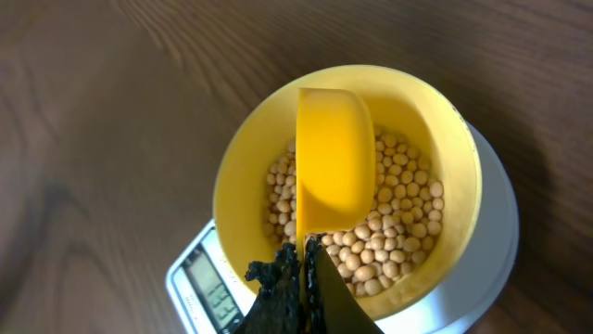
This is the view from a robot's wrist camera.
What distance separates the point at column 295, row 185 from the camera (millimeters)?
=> ~174 mm.
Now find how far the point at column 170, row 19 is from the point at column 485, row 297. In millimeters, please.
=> ~453 mm.
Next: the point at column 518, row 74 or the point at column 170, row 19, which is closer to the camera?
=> The point at column 518, row 74.
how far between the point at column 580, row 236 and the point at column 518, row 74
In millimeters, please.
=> ~108 mm.
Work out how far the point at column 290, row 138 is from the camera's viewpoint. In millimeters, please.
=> ~183 mm.
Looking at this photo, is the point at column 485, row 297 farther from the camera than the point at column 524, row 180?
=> No.
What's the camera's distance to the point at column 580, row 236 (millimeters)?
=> ~156 mm.
